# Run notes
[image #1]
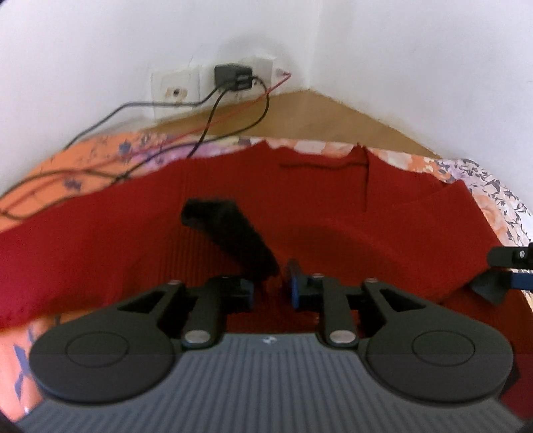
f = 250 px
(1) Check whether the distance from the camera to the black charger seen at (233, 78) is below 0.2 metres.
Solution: no
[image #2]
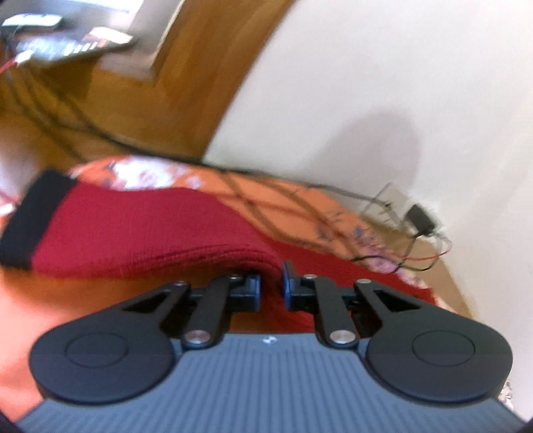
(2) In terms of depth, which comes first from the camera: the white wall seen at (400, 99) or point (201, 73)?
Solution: point (201, 73)
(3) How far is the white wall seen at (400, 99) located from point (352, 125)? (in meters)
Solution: 0.093 metres
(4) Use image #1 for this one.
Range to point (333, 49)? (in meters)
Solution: 0.517 metres
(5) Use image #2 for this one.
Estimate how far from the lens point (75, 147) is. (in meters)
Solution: 0.205 metres
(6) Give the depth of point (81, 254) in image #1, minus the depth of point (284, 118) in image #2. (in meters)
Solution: -0.146 metres
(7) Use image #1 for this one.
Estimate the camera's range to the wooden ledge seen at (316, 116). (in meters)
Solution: 0.484 metres
